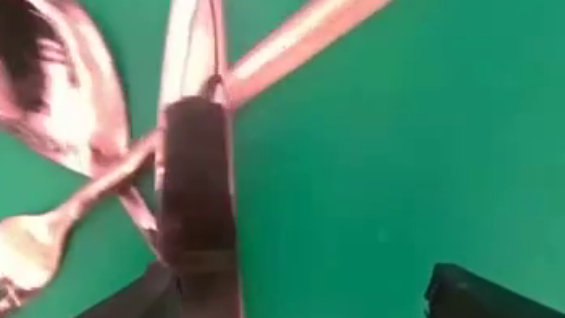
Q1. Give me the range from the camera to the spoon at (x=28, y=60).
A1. Approximately 4.9 inches.

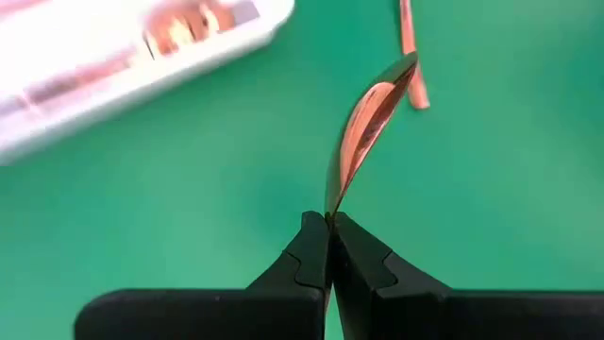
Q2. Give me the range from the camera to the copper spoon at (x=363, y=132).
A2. Approximately 4.2 inches.

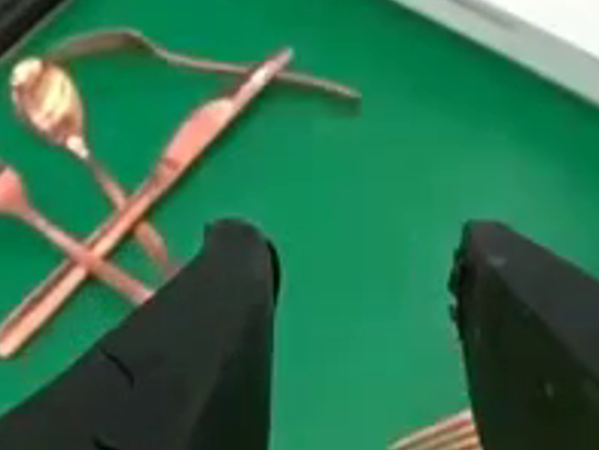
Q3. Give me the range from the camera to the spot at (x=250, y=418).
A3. Approximately 3.5 inches.

